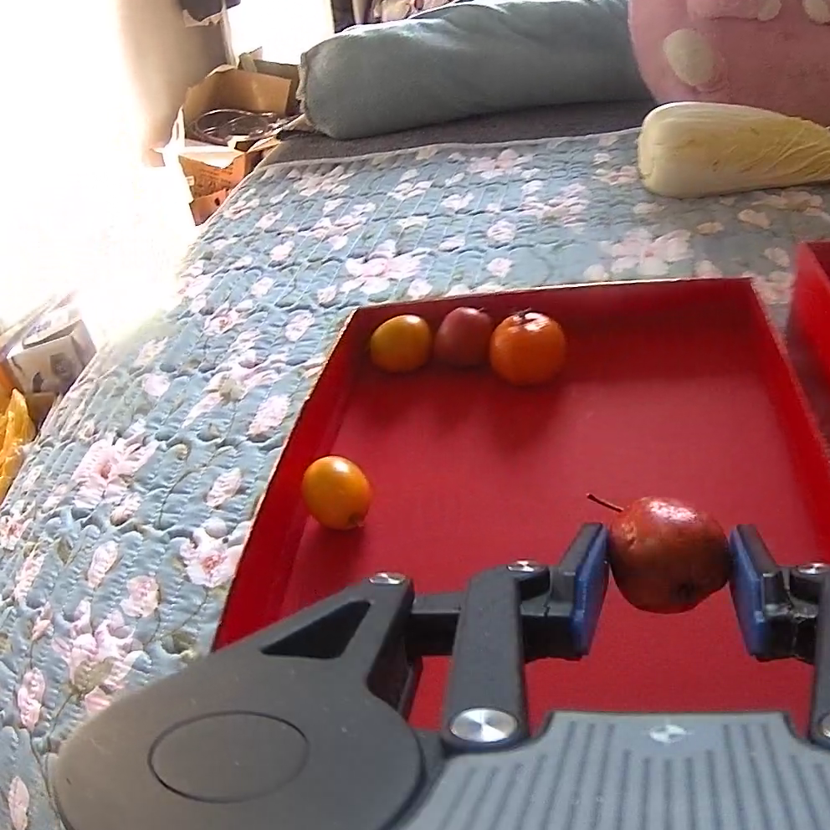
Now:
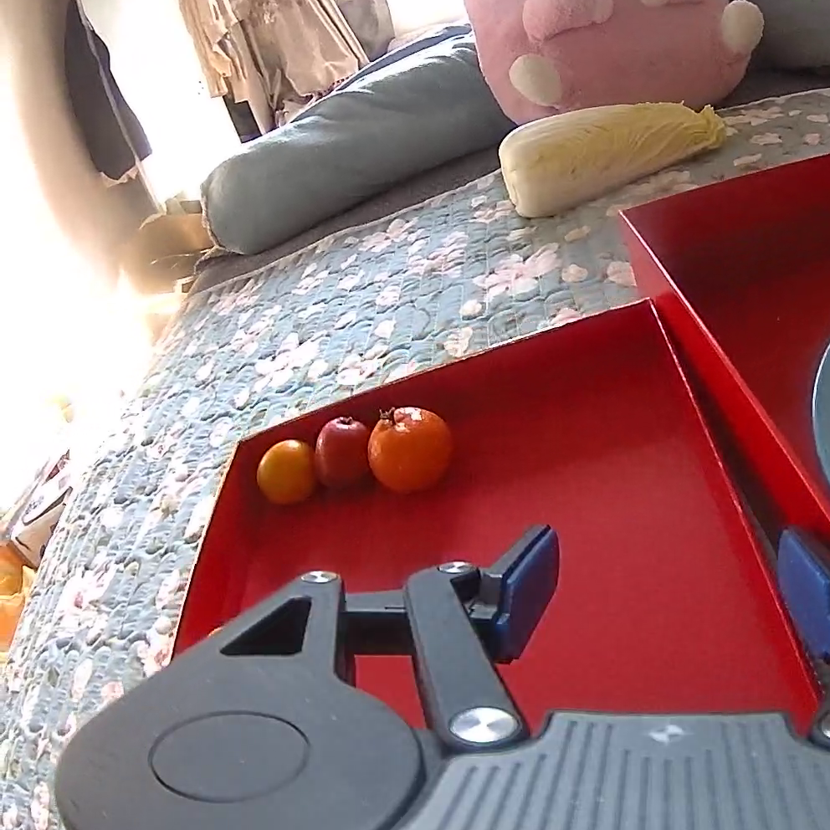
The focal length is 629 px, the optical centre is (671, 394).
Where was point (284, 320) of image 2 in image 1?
[379, 223]
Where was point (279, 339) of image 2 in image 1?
[373, 241]
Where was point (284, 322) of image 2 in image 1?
[378, 224]
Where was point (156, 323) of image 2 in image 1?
[197, 172]
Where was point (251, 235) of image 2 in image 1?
[347, 120]
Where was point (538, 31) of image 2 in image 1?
[701, 9]
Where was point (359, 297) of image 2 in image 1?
[467, 222]
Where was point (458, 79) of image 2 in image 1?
[601, 27]
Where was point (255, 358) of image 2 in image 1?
[344, 255]
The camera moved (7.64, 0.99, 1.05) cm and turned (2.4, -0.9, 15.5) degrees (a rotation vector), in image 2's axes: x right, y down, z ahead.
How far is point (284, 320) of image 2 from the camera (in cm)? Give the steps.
Match in image 1: (379, 223)
Lens distortion: too large to triangulate
Depth by eye ≈ 48.6 cm
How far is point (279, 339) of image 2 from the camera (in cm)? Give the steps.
Match in image 1: (373, 241)
Lens distortion: too large to triangulate
Depth by eye ≈ 45.9 cm
